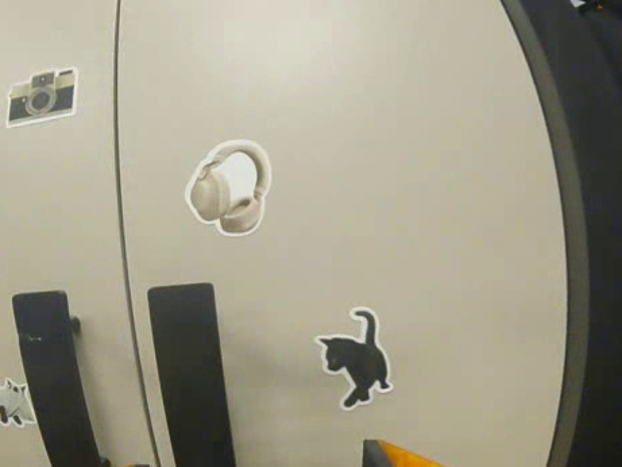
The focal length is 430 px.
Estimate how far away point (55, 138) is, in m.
0.237
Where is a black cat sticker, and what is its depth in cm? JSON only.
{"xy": [356, 358], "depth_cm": 23.4}
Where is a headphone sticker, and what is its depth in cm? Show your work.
Position in the image: (230, 178)
Endpoints: (190, 178), (265, 194)
Span in the image = sqrt((265 - 190)**2 + (194 - 178)**2) = 77 px
Physical span ~ 4.3 cm
Depth = focal length * physical span / span in the image = 430 * 4.3 / 77 = 24.0 cm
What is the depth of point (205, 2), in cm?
22.3
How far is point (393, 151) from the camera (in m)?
0.223
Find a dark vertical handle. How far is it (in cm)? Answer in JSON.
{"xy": [182, 304], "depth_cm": 19.9}
